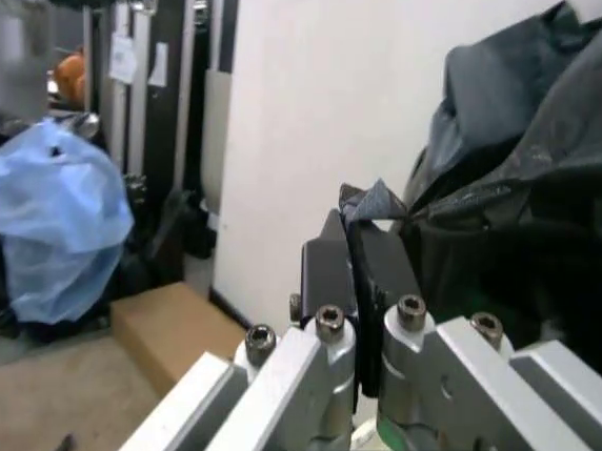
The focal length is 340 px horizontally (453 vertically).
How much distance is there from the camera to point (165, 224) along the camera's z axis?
1.009m

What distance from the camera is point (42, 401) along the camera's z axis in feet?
1.974

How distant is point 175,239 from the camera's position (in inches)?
40.50

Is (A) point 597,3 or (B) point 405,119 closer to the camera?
(A) point 597,3

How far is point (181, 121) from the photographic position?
1234 millimetres

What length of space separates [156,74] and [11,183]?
1.808 ft

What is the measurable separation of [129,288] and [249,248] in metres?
0.295

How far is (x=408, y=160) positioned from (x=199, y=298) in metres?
0.584

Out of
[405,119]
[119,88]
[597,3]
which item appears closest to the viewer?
[597,3]

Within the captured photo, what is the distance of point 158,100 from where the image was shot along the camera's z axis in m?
1.149

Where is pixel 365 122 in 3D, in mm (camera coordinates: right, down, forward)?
(111, -131, 578)

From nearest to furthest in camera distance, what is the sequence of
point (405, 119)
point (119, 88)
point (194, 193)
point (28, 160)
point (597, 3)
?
point (597, 3)
point (405, 119)
point (28, 160)
point (119, 88)
point (194, 193)

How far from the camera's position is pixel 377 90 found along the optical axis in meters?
0.560

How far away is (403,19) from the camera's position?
20.50 inches

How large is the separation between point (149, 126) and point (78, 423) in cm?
78.1

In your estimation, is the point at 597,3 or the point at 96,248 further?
the point at 96,248

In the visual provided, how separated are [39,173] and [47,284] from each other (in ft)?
0.545

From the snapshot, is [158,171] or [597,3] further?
[158,171]

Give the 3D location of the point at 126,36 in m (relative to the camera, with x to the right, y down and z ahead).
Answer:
(-0.514, -0.420, 1.014)

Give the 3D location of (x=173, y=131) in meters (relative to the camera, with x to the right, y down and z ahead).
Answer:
(-0.456, -0.251, 1.231)

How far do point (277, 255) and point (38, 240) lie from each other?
0.471 m

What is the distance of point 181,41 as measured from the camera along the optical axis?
3.718 ft

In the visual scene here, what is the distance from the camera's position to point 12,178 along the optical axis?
2.167ft
